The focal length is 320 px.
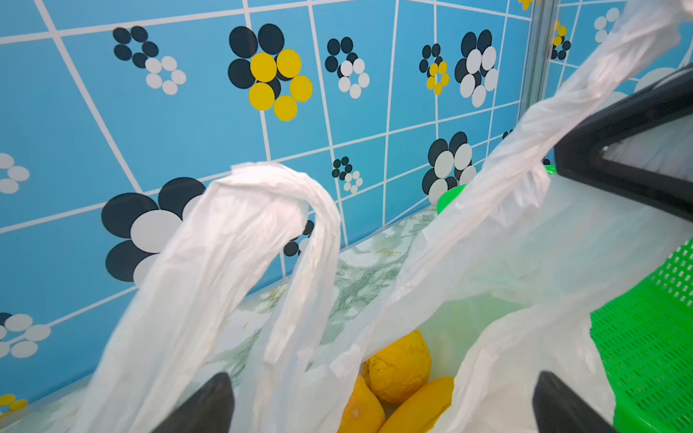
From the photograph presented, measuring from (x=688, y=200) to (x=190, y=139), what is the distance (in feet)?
1.454

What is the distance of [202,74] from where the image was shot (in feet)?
1.277

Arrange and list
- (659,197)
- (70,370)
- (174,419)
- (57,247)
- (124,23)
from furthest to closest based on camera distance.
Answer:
(70,370)
(57,247)
(124,23)
(659,197)
(174,419)

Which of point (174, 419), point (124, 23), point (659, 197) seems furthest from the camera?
point (124, 23)

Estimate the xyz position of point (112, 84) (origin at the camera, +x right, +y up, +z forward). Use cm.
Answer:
(-23.9, 12.8, 35.6)

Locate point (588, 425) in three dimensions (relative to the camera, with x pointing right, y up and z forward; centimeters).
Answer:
(5.2, -4.2, 6.5)

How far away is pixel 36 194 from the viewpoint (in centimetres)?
36.4

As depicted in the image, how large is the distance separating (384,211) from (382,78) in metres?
0.227

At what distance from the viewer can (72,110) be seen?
1.148ft

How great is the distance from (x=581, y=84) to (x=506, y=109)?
0.675 metres

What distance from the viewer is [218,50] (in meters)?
0.387

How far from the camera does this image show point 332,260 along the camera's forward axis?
0.421 ft

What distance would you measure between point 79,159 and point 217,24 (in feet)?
0.655

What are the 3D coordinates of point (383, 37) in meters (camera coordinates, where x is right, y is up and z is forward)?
(0.058, 0.256, 0.477)

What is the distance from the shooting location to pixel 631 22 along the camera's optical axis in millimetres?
85

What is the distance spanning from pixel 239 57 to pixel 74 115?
0.570 ft

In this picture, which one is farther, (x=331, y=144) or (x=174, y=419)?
(x=331, y=144)

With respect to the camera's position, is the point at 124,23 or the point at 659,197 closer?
the point at 659,197

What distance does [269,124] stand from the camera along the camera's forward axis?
0.448 m

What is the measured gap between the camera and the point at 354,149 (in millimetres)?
530

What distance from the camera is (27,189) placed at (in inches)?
14.15

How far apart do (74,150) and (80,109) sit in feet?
0.132
